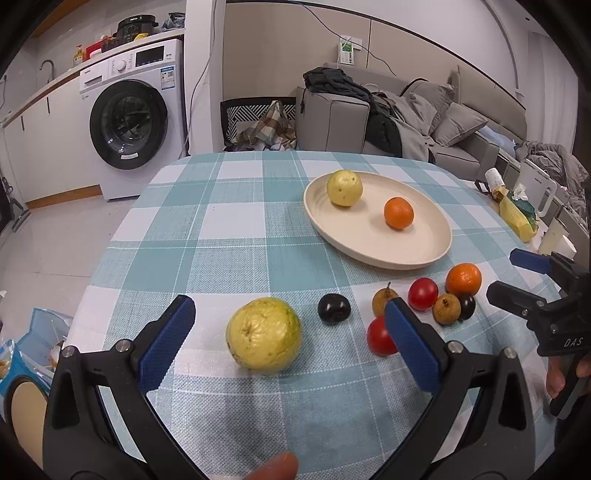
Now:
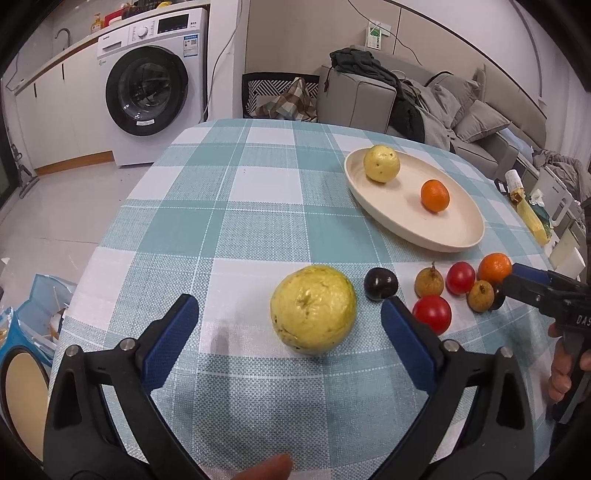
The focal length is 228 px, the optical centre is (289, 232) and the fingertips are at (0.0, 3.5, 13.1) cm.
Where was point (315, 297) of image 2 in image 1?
[255, 327]
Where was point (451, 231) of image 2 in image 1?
[416, 246]
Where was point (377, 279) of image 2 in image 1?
[329, 305]
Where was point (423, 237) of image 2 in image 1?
[379, 260]
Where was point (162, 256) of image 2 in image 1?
[142, 293]
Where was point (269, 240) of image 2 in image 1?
[233, 274]
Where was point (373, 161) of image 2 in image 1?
[336, 186]
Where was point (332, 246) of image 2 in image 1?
[291, 275]
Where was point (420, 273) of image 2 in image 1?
[376, 294]
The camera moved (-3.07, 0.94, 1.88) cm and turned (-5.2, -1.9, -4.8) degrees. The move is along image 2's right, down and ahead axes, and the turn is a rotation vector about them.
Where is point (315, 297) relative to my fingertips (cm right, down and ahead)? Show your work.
In image 1: (255, 327)
Lens distortion: small
Corrected for the turn = (255, 327) rotated by (5.2, 1.9, 4.8) degrees = (257, 300)
Shift in x = 257 - 315 = -58 px
Pixels from centre = 257 - 289 = -32 px
Depth = (focal length * move right - pixels from centre * move ahead) / shift = (228 * (-3.07) - (-32) * 1.88) / (-58) = (-699.96 - (-60.16)) / (-58) = -639.8 / (-58) = 11.0 cm
Right of the camera = (x - centre x) * depth / focal length = (315 - 289) * 11.0 / 228 = 1.3 cm
Down from the camera = (y - centre y) * depth / focal length = (297 - 232) * 11.0 / 228 = 3.1 cm
From the fingertips = (right, down, depth) - fingertips = (1.3, 3.1, 11.0) - (0.0, 3.5, 13.1) = (1.3, -0.4, -2.1) cm
Would the fingertips close on that exact spot? yes
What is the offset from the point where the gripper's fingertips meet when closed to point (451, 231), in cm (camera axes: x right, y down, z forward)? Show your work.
In image 1: (416, 246)
Lens distortion: too large to triangulate
Estimated depth: about 22.1 cm
Right of the camera: about 19.3 cm
Down from the camera: about -0.1 cm
From the fingertips = (right, down, depth) - fingertips = (19.3, -0.1, 22.1) - (0.0, 3.5, 13.1) = (19.3, -3.6, 9.0) cm
Would the fingertips close on that exact spot? no
